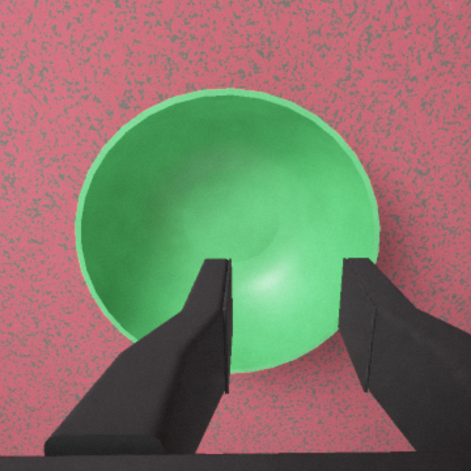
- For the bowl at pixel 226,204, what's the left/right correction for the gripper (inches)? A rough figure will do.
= left: 1
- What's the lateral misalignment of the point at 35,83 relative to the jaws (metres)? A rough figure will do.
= left: 0.14
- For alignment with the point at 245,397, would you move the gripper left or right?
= left
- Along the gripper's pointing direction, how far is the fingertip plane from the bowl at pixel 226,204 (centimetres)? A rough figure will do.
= 16
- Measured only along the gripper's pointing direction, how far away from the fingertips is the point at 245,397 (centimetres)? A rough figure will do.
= 16
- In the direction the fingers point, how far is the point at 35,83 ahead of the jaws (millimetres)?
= 156
